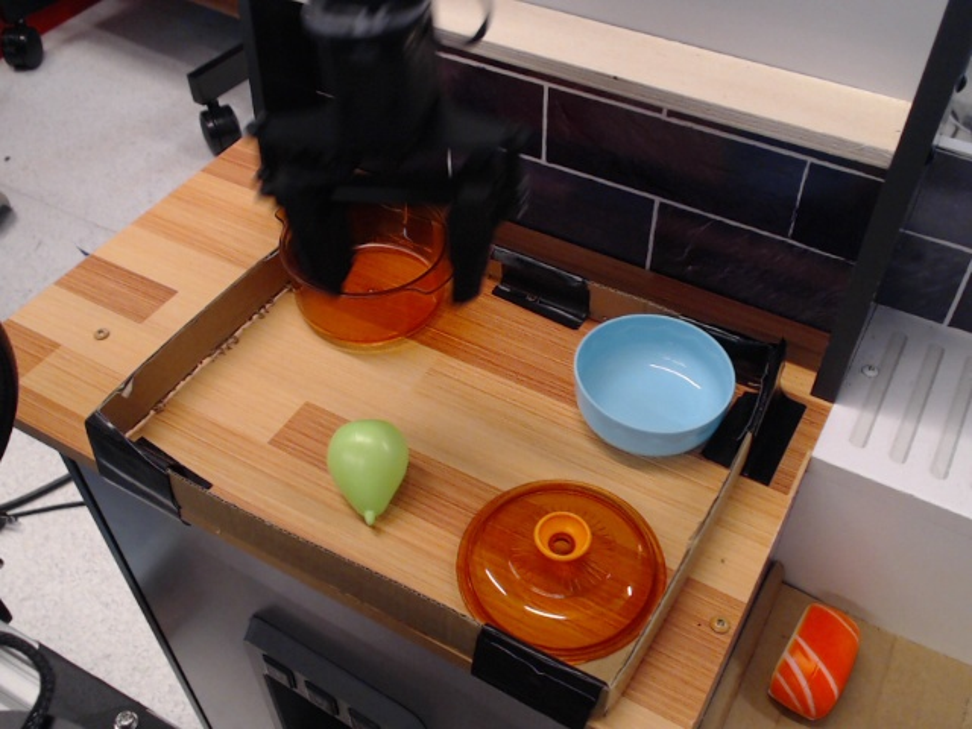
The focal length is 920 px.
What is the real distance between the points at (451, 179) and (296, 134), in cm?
5.6
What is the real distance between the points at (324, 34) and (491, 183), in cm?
7.5
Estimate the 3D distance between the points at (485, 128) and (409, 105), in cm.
3.1
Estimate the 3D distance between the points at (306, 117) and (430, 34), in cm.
5.3
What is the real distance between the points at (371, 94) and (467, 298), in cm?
8.7
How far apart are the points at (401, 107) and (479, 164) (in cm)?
3.7
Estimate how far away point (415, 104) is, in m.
0.305
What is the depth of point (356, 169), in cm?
33.8
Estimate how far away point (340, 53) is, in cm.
29.0
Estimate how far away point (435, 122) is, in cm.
32.4
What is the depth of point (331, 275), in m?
0.361
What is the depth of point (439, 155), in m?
0.313
